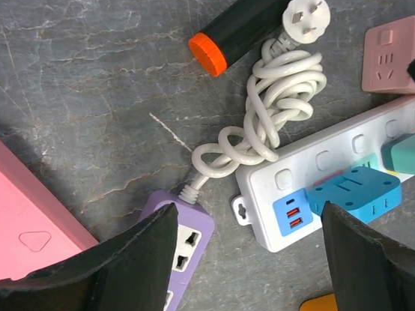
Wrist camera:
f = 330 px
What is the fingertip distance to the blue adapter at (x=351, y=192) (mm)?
129 mm
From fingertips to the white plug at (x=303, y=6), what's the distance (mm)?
164 mm
